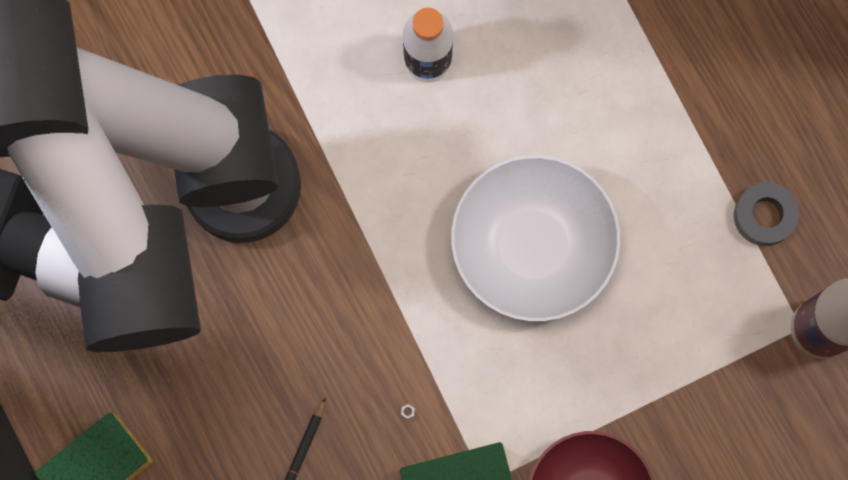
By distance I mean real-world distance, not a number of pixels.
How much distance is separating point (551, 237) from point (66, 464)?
535 mm

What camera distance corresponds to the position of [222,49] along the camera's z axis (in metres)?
1.704

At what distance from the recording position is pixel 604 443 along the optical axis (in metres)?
1.606

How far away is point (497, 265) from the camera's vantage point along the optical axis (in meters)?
1.655

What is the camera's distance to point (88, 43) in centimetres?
170.5

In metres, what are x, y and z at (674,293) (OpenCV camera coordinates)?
(0.256, 0.055, 1.653)

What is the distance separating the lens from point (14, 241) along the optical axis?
1308mm

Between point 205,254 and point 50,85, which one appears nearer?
point 50,85

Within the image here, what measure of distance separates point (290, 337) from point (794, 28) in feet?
2.031

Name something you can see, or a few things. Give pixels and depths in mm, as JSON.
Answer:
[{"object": "bowl", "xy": [535, 238], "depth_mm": 1660}]

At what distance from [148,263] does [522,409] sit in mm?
510

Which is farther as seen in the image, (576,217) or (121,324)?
(576,217)

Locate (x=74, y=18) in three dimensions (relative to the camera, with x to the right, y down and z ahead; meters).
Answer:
(-0.369, -0.234, 1.711)

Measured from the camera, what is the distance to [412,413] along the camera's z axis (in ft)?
5.332

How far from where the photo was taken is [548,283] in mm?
1651

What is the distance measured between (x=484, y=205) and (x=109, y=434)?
439 mm

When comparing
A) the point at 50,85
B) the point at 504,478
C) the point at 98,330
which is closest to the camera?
the point at 50,85

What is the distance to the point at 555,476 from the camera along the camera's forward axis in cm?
161.3
